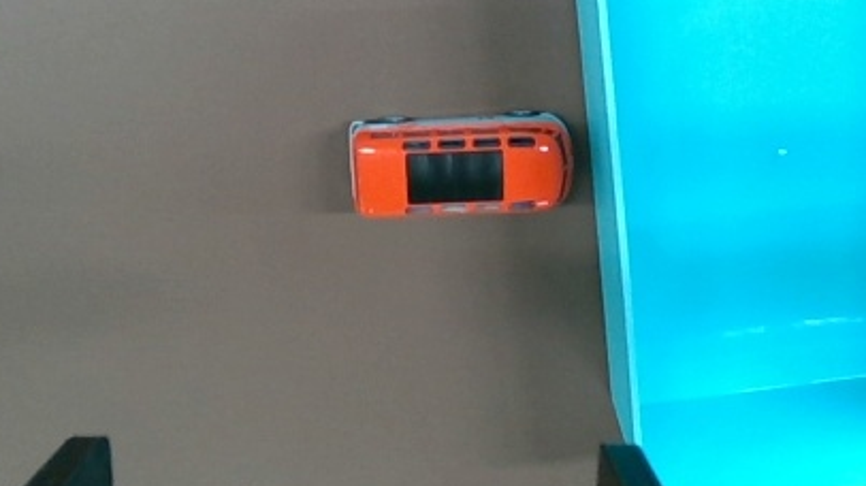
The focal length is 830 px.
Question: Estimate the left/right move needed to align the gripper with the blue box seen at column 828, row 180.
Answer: right: 25.9 centimetres

